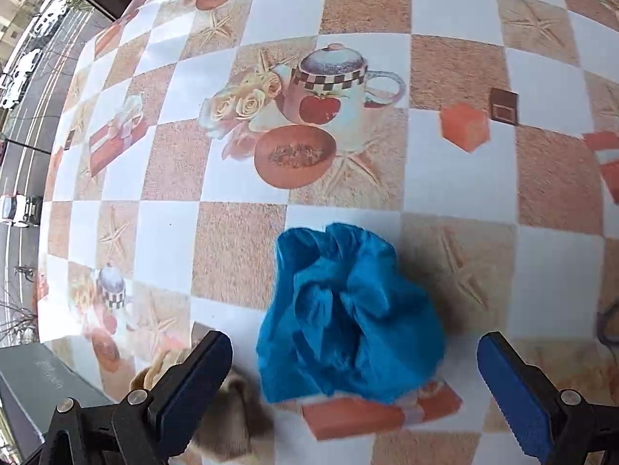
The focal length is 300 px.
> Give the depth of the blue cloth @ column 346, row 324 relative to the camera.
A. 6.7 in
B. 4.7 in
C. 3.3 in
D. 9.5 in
B. 4.7 in
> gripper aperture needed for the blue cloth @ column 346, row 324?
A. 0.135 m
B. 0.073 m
B. 0.073 m
